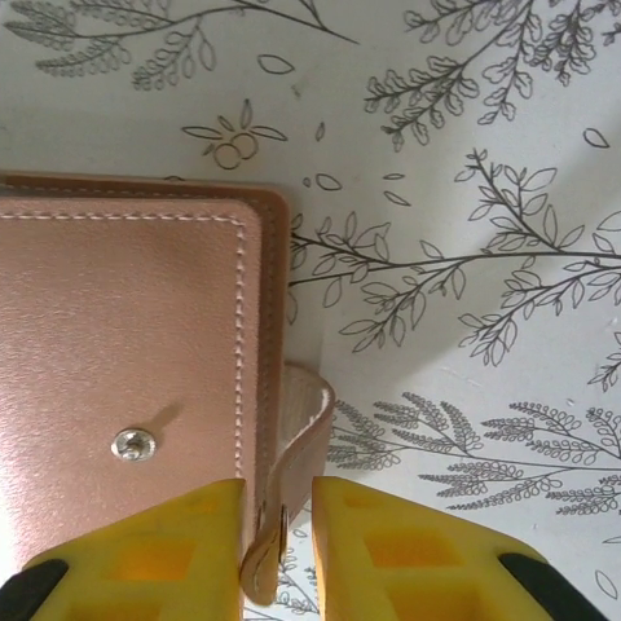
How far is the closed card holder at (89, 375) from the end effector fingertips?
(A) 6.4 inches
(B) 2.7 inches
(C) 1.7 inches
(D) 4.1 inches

(C) 1.7 inches

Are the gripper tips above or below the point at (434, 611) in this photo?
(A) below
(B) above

(B) above

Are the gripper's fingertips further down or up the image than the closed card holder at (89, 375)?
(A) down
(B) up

(A) down

